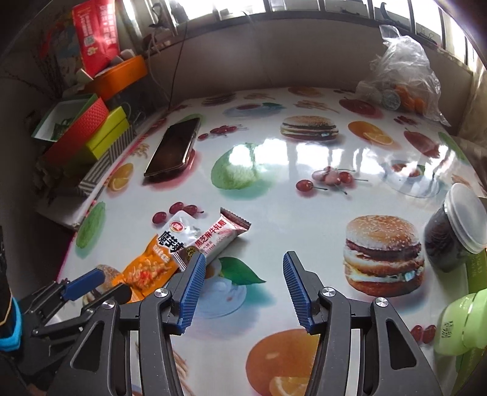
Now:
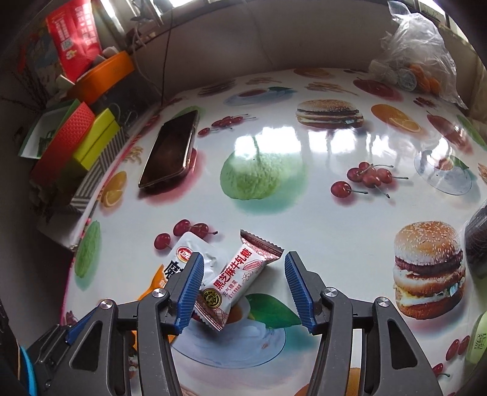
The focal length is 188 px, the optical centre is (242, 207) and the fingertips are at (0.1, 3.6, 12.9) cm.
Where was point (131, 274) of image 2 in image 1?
[129, 243]
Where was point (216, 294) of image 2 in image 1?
[196, 250]
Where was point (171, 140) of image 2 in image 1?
[174, 141]
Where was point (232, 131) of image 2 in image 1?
[226, 138]
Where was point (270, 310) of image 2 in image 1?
[236, 270]
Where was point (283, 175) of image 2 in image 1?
[260, 173]
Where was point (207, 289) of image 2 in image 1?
[189, 246]
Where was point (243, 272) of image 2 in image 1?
[218, 236]
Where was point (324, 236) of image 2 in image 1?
[286, 219]
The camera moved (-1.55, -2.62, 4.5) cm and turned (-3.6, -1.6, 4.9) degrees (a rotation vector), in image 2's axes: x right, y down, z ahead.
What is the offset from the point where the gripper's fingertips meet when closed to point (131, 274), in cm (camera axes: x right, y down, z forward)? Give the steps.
Same point in image 1: (129, 243)
Lens distortion: too large to triangulate
Depth by eye ≈ 16.1 cm
Right of the camera ≈ -11.6 cm
Down from the camera ≈ 7.0 cm
Offset = (right, down, depth) − fingertips = (-11.6, 7.0, 16.1) − (0.1, 3.6, 12.9) = (-11.7, 3.4, 3.2) cm
Between the fingers? no
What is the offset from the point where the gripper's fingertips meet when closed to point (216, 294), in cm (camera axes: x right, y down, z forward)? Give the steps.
Same point in image 1: (196, 250)
Lens distortion: too large to triangulate
Depth by eye ≈ 11.2 cm
Right of the camera ≈ -1.7 cm
Down from the camera ≈ 5.7 cm
Offset = (right, down, depth) − fingertips = (-1.7, 5.7, 11.2) − (0.1, 3.6, 12.9) = (-1.8, 2.1, -1.7) cm
Between the fingers? maybe
